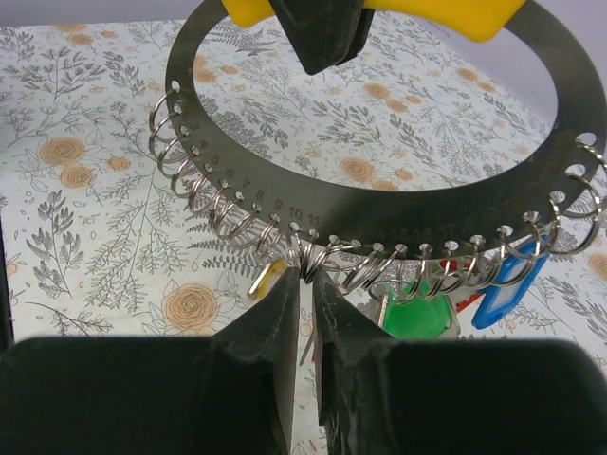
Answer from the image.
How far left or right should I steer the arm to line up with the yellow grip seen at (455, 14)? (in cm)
Right by 4cm.
